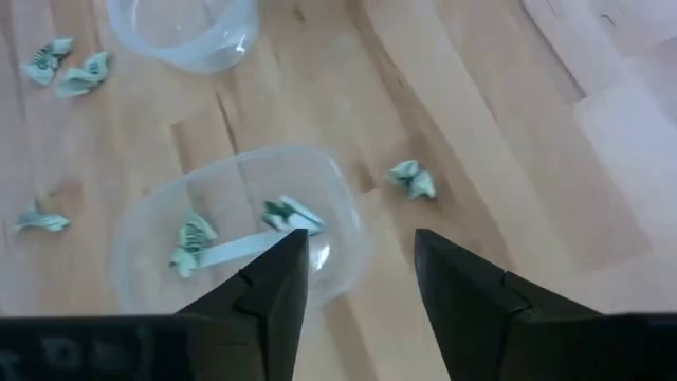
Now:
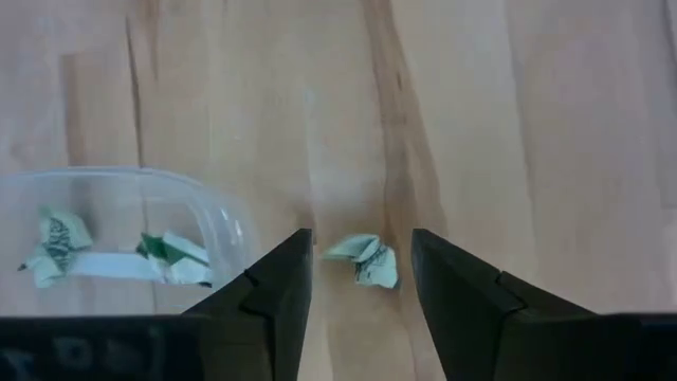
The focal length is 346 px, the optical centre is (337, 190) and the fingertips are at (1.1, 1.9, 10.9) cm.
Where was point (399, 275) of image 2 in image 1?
[435, 189]
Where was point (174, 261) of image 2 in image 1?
[288, 216]
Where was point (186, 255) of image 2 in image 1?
[296, 210]
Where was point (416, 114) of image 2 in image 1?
[415, 97]
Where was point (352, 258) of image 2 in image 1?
[403, 178]
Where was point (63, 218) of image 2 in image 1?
[194, 221]
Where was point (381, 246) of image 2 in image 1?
[419, 168]
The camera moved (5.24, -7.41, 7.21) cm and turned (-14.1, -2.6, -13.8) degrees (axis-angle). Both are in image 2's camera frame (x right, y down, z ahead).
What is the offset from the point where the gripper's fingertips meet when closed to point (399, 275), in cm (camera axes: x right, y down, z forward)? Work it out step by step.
In image 1: (435, 189)
Lens distortion: small
With the camera's turn undone = (435, 189) rotated by (14.1, 2.6, 13.8) degrees = (462, 129)
Shift in y = 129 - 275 = -146 px
Pixels from centre = 129 - 190 = -61 px
Depth = (focal length · move down - pixels from centre · move ahead) / shift = (346 · (-7.41) - (-61) · 7.21) / (-146) = (-2563.86 - (-439.81)) / (-146) = -2124.05 / (-146) = 14.5 cm
Right of the camera = (x - centre x) · depth / focal length = (399 - 337) · 14.5 / 346 = 2.6 cm
Down from the camera = (y - centre y) · depth / focal length = (275 - 190) · 14.5 / 346 = 3.6 cm
Offset = (right, down, depth) - fingertips = (2.6, 3.6, 14.5) - (1.1, 1.9, 10.9) = (1.5, 1.7, 3.6) cm
Between the fingers? no
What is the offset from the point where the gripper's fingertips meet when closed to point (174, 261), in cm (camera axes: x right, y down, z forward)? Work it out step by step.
In image 1: (288, 216)
Lens distortion: small
With the camera's turn undone = (288, 216) rotated by (14.1, 2.6, 13.8) degrees = (309, 120)
Shift in y = 120 - 261 = -141 px
Pixels from centre = 120 - 190 = -70 px
Depth = (focal length · move down - pixels from centre · move ahead) / shift = (346 · (-7.41) - (-70) · 7.21) / (-141) = (-2563.86 - (-504.7)) / (-141) = -2059.16 / (-141) = 14.6 cm
Right of the camera = (x - centre x) · depth / focal length = (174 - 337) · 14.6 / 346 = -6.9 cm
Down from the camera = (y - centre y) · depth / focal length = (261 - 190) · 14.6 / 346 = 3.0 cm
Offset = (right, down, depth) - fingertips = (-6.9, 3.0, 14.6) - (1.1, 1.9, 10.9) = (-8.0, 1.1, 3.7) cm
Between the fingers? no
